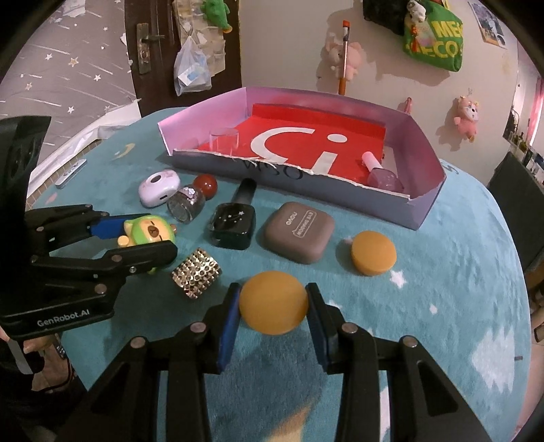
flat amber-orange round puck position in the image	(272, 303)
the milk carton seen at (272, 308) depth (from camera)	not in the image
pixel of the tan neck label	no tan neck label in this image
depth to point (242, 265)	5.9 in
measured depth of point (402, 121)	10.0 in
